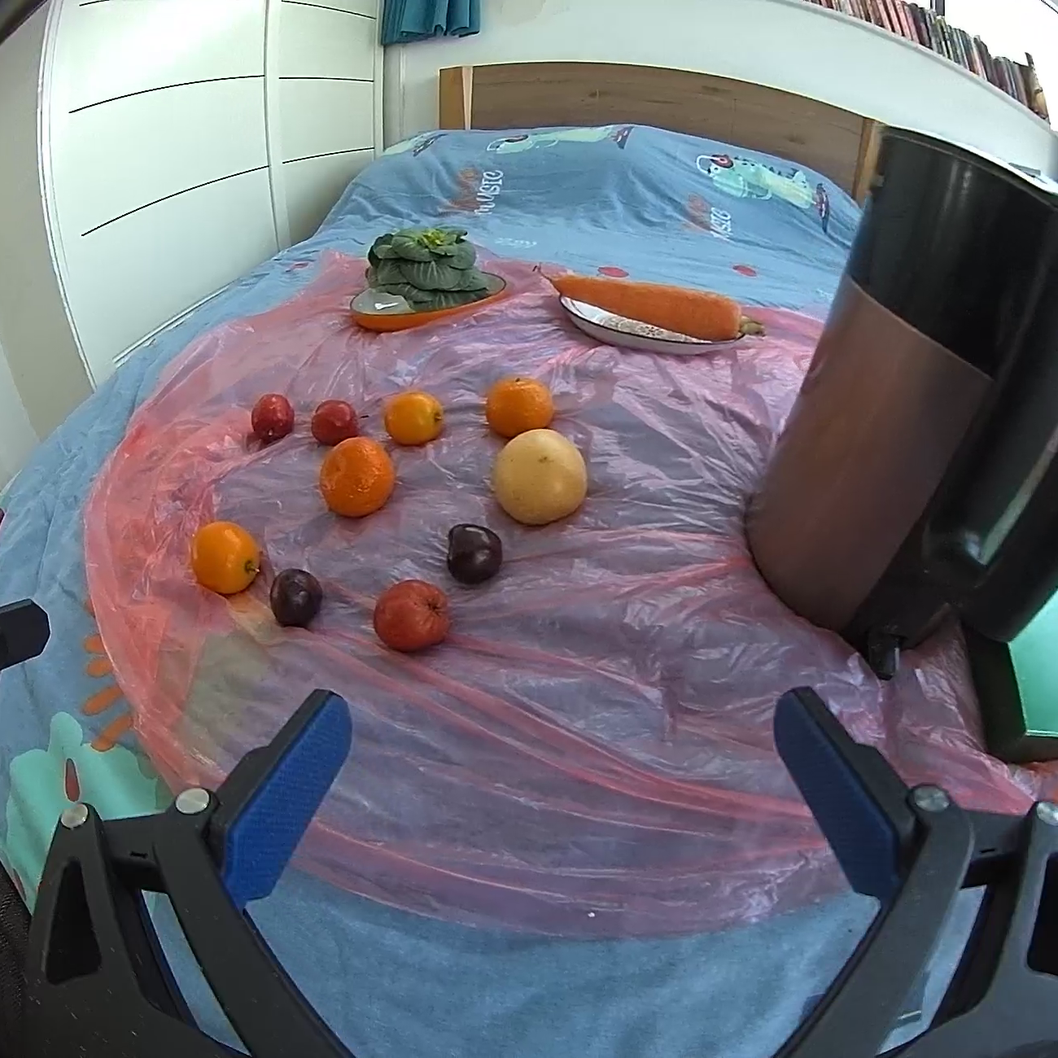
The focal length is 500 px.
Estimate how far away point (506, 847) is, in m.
0.155
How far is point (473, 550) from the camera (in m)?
0.239
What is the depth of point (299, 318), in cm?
47.2
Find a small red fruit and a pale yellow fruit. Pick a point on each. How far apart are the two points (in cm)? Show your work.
Small red fruit: at (413, 615), depth: about 20.8 cm
Pale yellow fruit: at (539, 475), depth: about 25.7 cm
Difference across the image: about 8.4 cm
Depth difference = 25.7 - 20.8 = 4.9 cm
Straight-line distance = sqrt(difference across the image^2 + depth difference^2) = sqrt(8.4^2 + 4.9^2) = 9.7 cm
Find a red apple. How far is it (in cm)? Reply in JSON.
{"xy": [273, 413], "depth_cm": 31.0}
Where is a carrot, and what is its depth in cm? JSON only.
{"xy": [697, 313], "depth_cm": 42.2}
